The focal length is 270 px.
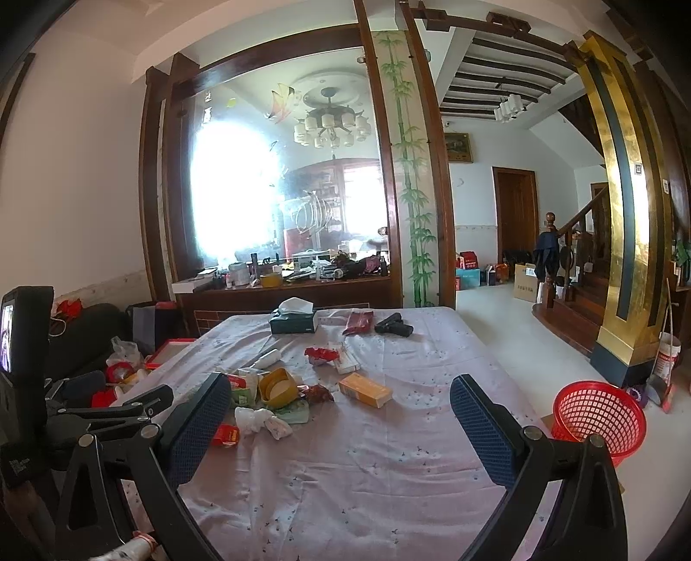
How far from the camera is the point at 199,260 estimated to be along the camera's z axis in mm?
1480

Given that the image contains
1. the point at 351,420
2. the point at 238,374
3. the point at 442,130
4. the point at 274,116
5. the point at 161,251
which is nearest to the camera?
the point at 351,420

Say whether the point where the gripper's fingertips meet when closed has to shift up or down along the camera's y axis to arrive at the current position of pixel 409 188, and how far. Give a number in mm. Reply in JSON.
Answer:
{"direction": "up", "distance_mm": 555}

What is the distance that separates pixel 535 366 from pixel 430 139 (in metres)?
1.79

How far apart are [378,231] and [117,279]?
5.268 feet

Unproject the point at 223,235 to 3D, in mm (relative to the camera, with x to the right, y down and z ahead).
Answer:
(-723, -391, 1513)

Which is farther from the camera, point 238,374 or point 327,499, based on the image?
point 238,374

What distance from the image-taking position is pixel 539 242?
2.26 metres

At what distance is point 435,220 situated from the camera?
117.1cm

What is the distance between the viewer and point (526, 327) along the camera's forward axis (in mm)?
2263

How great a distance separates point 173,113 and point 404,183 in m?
1.50

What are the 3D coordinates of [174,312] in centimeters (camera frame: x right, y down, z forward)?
(-94.3, 8.0, 130.6)

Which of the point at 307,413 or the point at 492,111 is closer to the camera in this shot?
the point at 307,413

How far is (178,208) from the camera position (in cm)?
132.6

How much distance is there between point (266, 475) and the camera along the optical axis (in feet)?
0.99

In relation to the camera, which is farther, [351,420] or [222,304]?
[222,304]

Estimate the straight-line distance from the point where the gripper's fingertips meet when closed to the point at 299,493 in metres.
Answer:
0.26

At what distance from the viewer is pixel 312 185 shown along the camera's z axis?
4.497 ft

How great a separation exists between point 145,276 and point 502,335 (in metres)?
3.01

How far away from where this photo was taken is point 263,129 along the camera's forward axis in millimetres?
1262

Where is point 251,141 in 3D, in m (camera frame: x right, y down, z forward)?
(-0.516, -0.925, 1.308)

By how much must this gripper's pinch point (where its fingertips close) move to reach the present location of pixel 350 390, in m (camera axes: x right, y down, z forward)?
(0.020, 0.138, 0.350)

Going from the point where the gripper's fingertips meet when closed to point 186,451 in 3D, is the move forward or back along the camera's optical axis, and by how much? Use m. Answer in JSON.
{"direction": "back", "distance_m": 0.059}

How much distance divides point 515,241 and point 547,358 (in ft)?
10.49

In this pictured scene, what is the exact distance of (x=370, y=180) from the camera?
1.33 meters

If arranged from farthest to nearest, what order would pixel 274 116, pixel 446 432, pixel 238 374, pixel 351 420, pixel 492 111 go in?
pixel 492 111 > pixel 274 116 > pixel 238 374 > pixel 351 420 > pixel 446 432

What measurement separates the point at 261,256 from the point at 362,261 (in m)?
0.53
